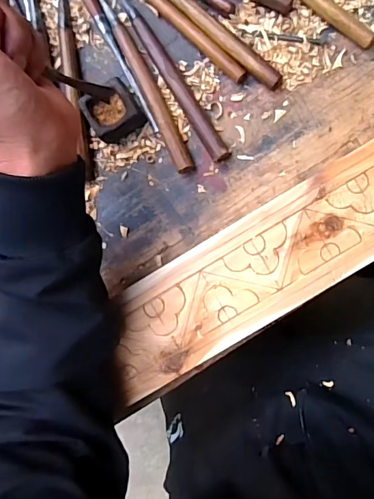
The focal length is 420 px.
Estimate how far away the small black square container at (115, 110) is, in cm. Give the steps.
Edges: (109, 81), (139, 132)
Physical size ≈ 5.7 cm
Size in the image = √((139 − 109)² + (132 − 81)²) = 59 px
Distance from the camera = focal length × physical size ÷ size in the image = 420 × 5.7 ÷ 59 = 40.6 cm
